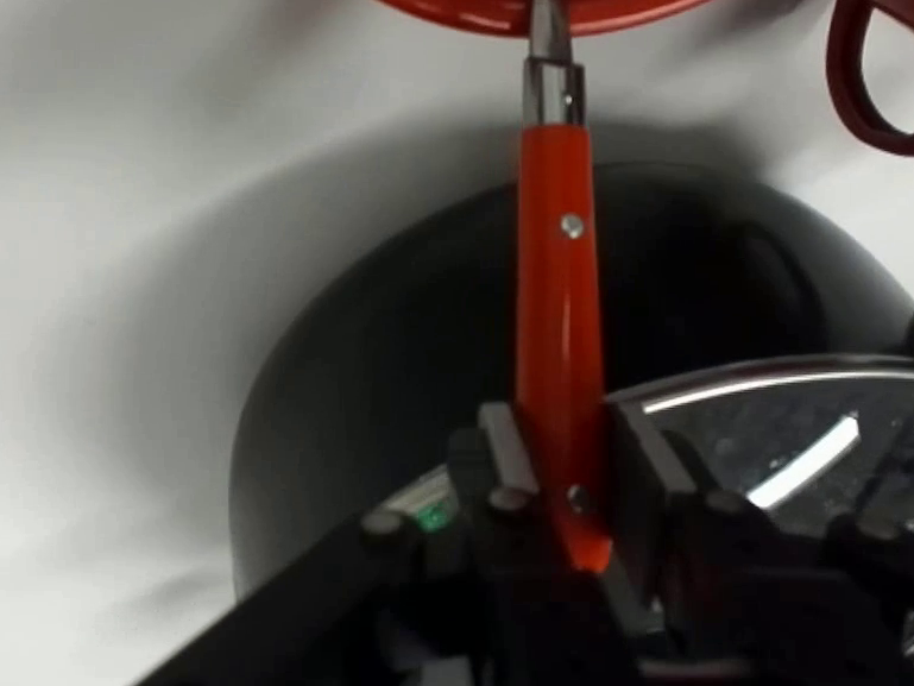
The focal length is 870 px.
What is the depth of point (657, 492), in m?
0.134
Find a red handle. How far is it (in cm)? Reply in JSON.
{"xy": [560, 373], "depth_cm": 15.4}
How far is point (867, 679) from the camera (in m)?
0.088
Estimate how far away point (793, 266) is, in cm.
23.1
